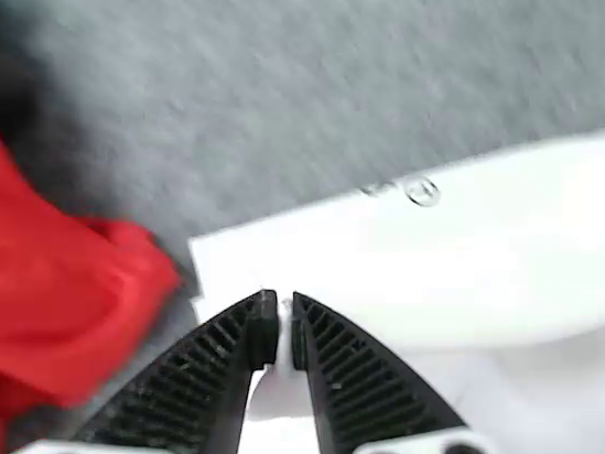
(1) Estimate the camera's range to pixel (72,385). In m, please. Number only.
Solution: 0.162
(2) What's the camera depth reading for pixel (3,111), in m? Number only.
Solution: 0.196
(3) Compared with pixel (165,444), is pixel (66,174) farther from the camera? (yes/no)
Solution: yes
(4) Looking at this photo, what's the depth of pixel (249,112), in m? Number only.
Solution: 0.206
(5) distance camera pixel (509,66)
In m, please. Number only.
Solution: 0.208
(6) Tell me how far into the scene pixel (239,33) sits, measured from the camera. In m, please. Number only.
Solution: 0.211
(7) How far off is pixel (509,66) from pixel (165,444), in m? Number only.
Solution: 0.196
